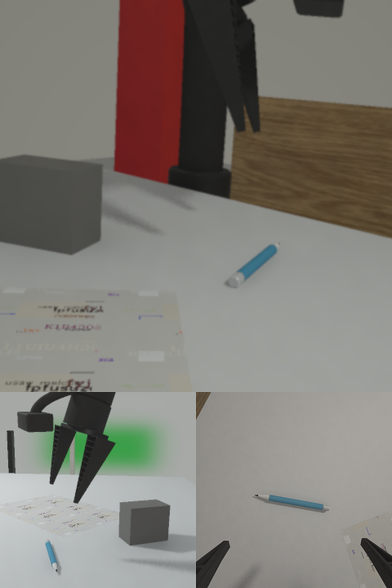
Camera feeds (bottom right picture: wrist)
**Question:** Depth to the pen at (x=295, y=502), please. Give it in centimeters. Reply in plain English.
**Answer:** Around 19.4 centimeters.

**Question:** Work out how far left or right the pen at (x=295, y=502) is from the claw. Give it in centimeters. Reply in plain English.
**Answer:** Something like 0.2 centimeters right.

